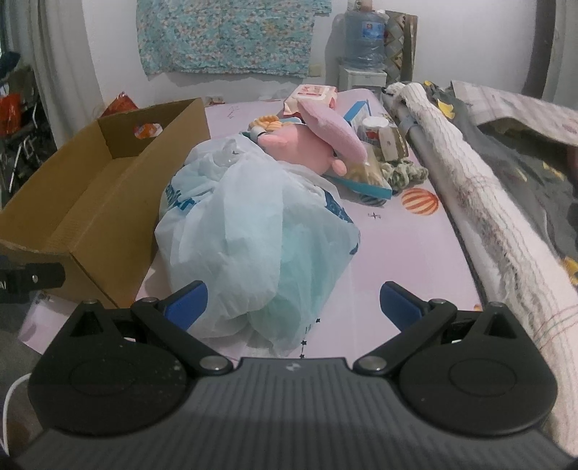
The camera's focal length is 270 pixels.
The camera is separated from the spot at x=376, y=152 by 42 cm.
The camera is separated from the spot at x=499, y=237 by 28 cm.
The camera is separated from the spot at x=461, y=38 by 145 cm.
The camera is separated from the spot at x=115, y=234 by 24 cm.
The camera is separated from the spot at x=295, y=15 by 147 cm.
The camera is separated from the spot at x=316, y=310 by 23 cm.
